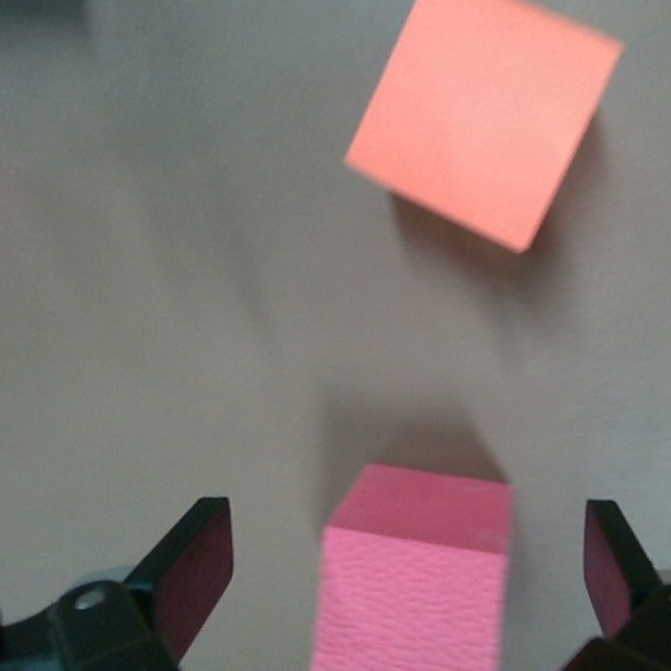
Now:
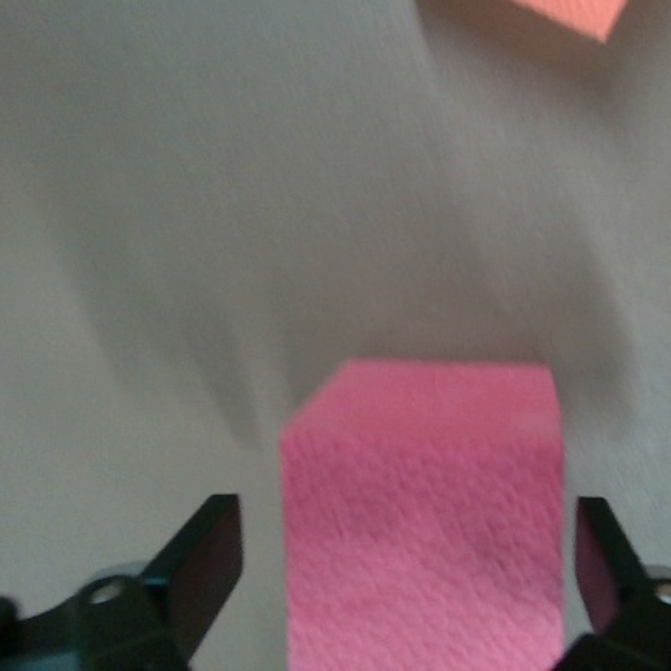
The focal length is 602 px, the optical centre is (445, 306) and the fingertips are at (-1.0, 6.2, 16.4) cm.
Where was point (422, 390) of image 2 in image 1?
[419, 499]
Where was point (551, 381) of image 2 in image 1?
[508, 499]
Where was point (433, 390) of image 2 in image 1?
[427, 500]
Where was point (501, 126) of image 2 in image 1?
[461, 309]
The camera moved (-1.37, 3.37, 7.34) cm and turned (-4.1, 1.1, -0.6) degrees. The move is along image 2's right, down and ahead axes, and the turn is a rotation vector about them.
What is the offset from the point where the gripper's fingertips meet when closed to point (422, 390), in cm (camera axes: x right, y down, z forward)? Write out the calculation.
Match in image 1: (419, 499)
Lens distortion: small
Corrected for the turn = (419, 499) rotated by (4.1, -1.1, 0.6) degrees = (406, 452)
Parallax in y = 452 − 390 = 62 px
Pixels from centre = 452 − 306 = 146 px
Depth = (focal length × move down − pixels from centre × move ahead) / parallax = (602 × 3.37 − 146 × 7.34) / 62 = (2028.74 − 1071.64) / 62 = 957.1 / 62 = 15.4 cm
Right of the camera = (x − centre x) × depth / focal length = (422 − 445) × 15.4 / 602 = -0.6 cm
Down from the camera = (y − centre y) × depth / focal length = (390 − 306) × 15.4 / 602 = 2.1 cm
From the fingertips = (right, down, depth) − fingertips = (-0.6, 2.1, 15.4) − (-1.0, 6.2, 16.4) = (0.4, -4.1, -1.0) cm
Between the fingers? no
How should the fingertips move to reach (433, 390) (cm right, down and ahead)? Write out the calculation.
Match in image 1: (427, 500)
Lens distortion: small
Corrected for the turn = (427, 500) rotated by (4.1, -1.1, 0.6) degrees = (414, 453)
Parallax in y = 453 − 390 = 63 px
Pixels from centre = 453 − 306 = 147 px
Depth = (focal length × move down − pixels from centre × move ahead) / parallax = (602 × 3.37 − 147 × 7.34) / 63 = (2028.74 − 1078.98) / 63 = 949.76 / 63 = 15.1 cm
Right of the camera = (x − centre x) × depth / focal length = (433 − 445) × 15.1 / 602 = -0.3 cm
Down from the camera = (y − centre y) × depth / focal length = (390 − 306) × 15.1 / 602 = 2.1 cm
From the fingertips = (right, down, depth) − fingertips = (-0.3, 2.1, 15.1) − (-1.0, 6.2, 16.4) = (0.7, -4.1, -1.3) cm
Between the fingers? no
